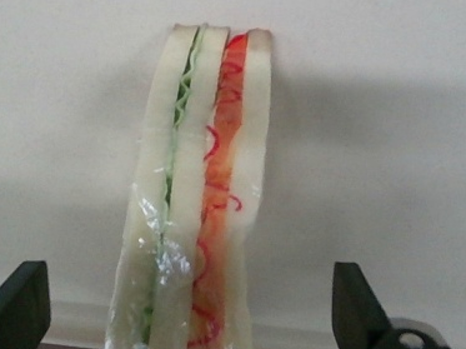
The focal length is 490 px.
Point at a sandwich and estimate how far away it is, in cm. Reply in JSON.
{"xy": [198, 182], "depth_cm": 16.9}
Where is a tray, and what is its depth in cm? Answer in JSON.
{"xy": [427, 31], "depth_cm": 22.6}
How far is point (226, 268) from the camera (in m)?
0.163
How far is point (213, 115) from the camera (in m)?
0.182
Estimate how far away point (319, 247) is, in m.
0.254
